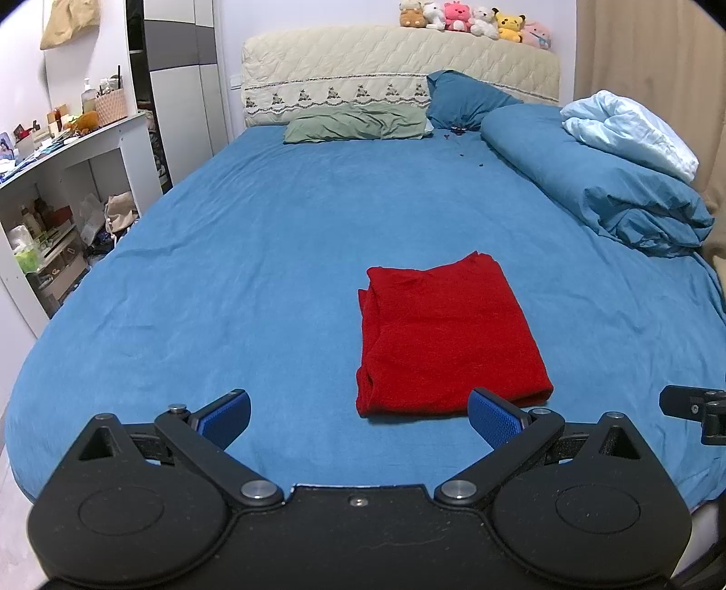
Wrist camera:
Which is closer to where the photo was taken from, the point at [579, 190] or the point at [204, 297]?
a) the point at [579, 190]
b) the point at [204, 297]
Answer: b) the point at [204, 297]
Which lies at the greater depth: the point at [173, 205] or the point at [247, 180]?
a) the point at [247, 180]
b) the point at [173, 205]
Answer: a) the point at [247, 180]
I'd like to know the distance between the point at [424, 472] and the point at [247, 180].
a) 205.9 centimetres
b) 425.0 centimetres
c) 48.3 centimetres
d) 99.7 centimetres
Answer: d) 99.7 centimetres
Which object, the point at [424, 472] or the point at [396, 117], has more distance to the camera?
a) the point at [396, 117]
b) the point at [424, 472]
Answer: a) the point at [396, 117]
